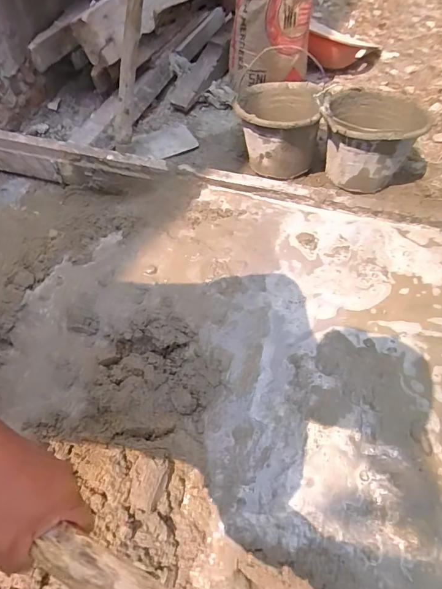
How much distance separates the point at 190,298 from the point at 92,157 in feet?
1.942

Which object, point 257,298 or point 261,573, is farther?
point 257,298

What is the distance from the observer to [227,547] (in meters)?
0.623

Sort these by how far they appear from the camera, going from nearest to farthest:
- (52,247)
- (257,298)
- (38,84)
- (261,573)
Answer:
1. (261,573)
2. (257,298)
3. (52,247)
4. (38,84)

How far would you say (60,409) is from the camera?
0.715 m

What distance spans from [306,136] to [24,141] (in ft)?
2.745

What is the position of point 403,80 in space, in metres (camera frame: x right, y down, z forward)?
(0.800, -0.940, 1.689)

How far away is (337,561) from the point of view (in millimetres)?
570

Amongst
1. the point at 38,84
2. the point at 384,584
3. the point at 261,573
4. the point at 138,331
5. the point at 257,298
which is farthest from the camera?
the point at 38,84

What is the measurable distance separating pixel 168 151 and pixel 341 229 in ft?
2.278

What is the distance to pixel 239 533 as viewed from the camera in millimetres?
622

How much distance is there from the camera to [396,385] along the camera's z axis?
2.347 ft

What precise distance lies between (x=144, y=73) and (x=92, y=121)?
29.7 cm

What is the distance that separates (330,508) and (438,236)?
2.222ft

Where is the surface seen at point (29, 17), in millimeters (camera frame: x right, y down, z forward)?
(-681, -984, 1394)

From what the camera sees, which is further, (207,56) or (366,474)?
(207,56)

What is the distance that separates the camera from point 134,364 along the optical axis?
711mm

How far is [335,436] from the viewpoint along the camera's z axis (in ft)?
2.222

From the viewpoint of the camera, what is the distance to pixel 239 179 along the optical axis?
41.21 inches

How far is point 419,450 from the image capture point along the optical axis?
64.7 centimetres

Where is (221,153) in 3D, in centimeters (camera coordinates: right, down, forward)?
(0.2, -48.5, 133.7)

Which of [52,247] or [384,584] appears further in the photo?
[52,247]

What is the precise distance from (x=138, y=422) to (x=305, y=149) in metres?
0.909
